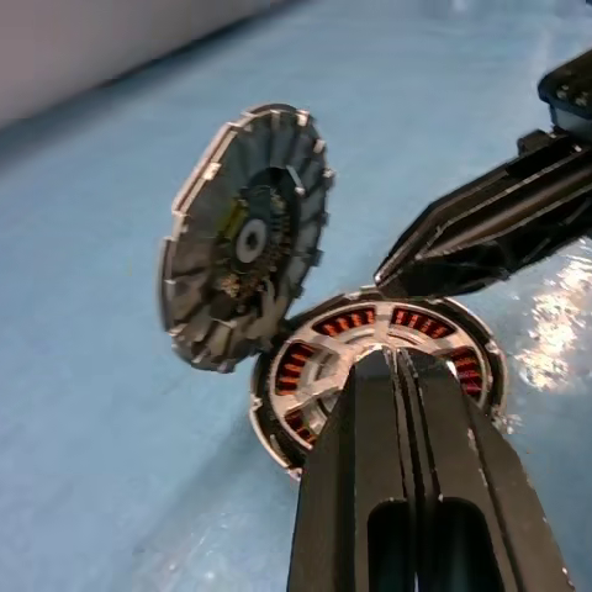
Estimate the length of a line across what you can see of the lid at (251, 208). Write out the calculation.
True size ≈ 8.6 cm
Edge pixels: (213, 368), (277, 104)
Size in pixels = sqrt((277 - 213)^2 + (368 - 104)^2) = 272 px
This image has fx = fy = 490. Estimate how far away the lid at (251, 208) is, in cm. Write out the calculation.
Depth = focal length * true size / size in pixels = 490 * 8.6 / 272 = 15.5 cm
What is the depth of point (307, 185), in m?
0.170
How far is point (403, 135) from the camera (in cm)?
36.8
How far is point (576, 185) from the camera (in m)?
0.135
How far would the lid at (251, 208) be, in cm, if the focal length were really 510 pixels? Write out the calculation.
Depth = focal length * true size / size in pixels = 510 * 8.6 / 272 = 16.1 cm
